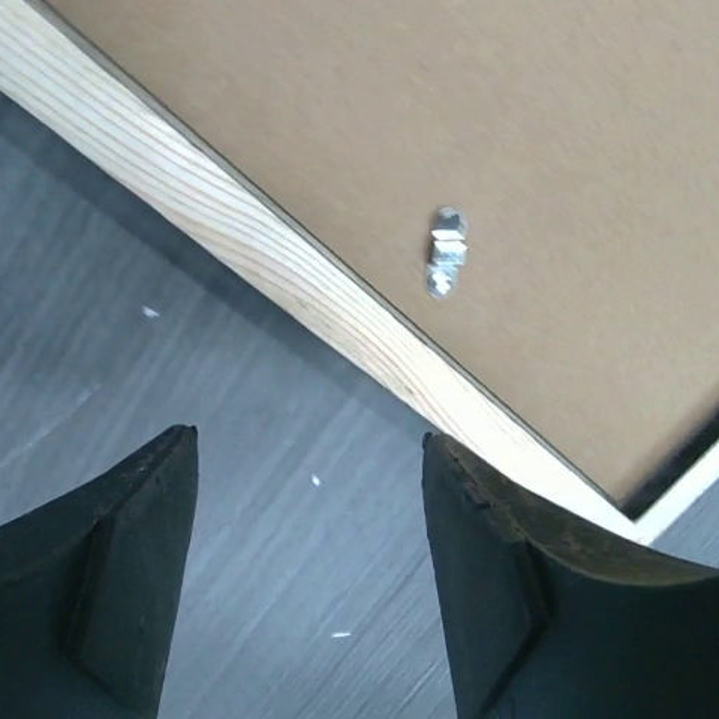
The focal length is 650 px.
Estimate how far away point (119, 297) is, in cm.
15.6
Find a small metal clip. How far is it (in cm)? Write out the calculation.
Pixel: (448, 247)
Opposite edges: (443, 297), (452, 208)
Apparent size = √((452 − 443)² + (297 − 208)²) = 89 px
True size ≈ 2.3 cm
Distance from the camera = focal length × true size ÷ apparent size = 650 × 2.3 ÷ 89 = 16.8 cm
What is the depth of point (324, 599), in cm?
22.0
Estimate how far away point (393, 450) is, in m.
0.200
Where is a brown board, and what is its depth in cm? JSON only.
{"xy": [661, 143], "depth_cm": 16.9}
